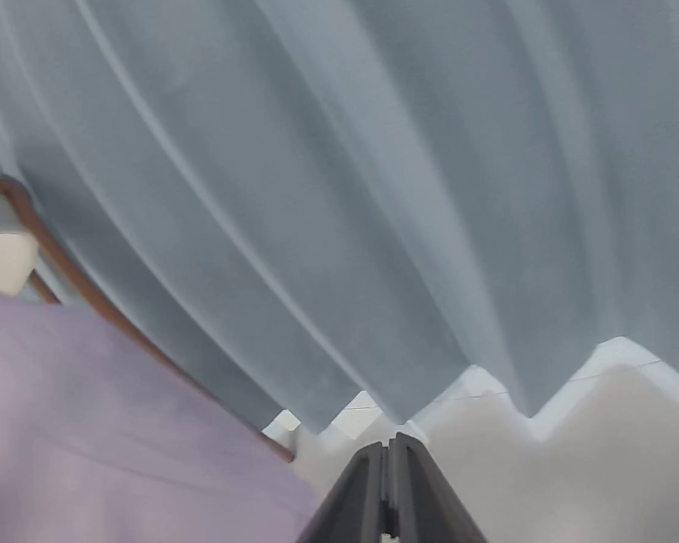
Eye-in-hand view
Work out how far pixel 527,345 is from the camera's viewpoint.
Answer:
approximately 27.7 centimeters
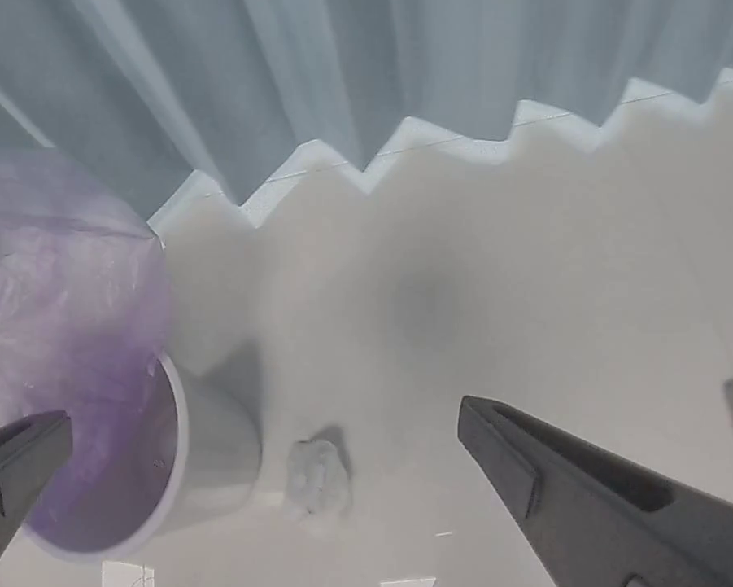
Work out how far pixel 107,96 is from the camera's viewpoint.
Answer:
approximately 46.7 centimeters
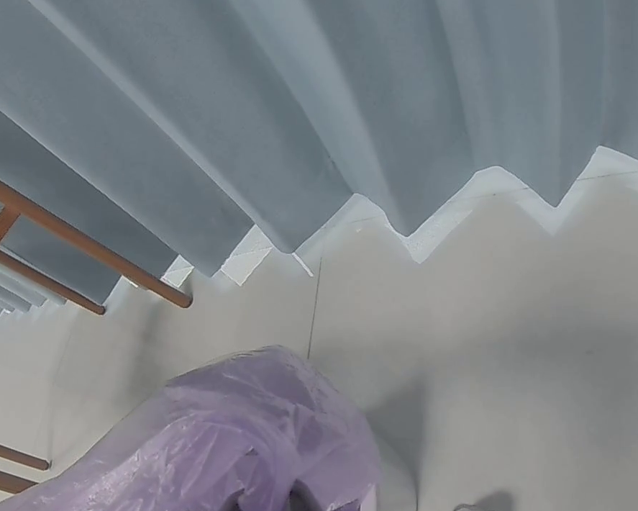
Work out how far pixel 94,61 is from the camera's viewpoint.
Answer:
approximately 33.9 centimeters
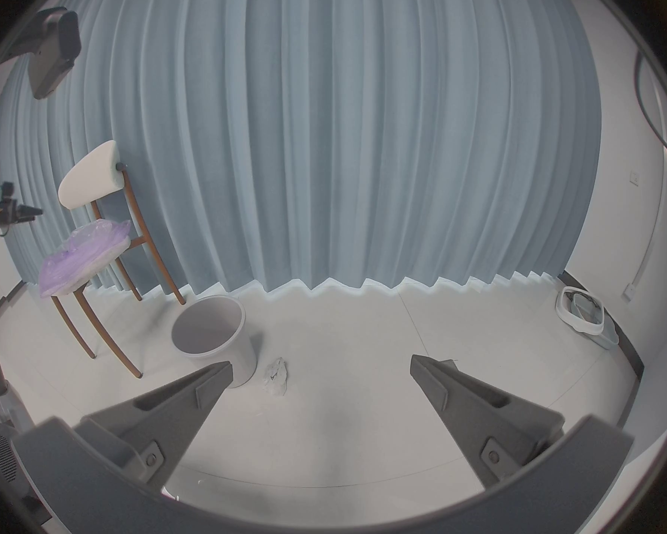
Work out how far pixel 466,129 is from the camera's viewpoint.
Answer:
approximately 52.8 centimeters
